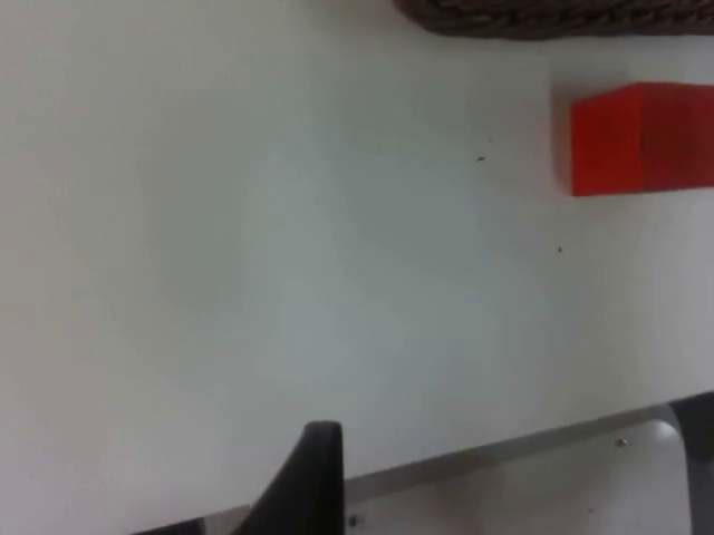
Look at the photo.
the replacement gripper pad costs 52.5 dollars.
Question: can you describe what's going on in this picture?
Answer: it's a close view looking down at a pale, mostly empty surface with a red block near the right edge. something dark brown with a woven look pokes in at the top, and a dark shape, probably part of the gripper, sticks up from the bottom. past the edge of the surface there's a light grey panel with small screw-like dots.

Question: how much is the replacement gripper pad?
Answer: it costs 52.5 dollars.

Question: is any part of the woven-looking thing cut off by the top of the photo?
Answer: yes, it runs out of the frame at the top.

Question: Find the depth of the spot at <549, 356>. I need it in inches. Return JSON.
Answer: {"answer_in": 14}

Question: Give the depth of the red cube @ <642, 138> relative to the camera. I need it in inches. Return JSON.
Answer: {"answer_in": 12}

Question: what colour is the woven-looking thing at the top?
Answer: it's dark brown.

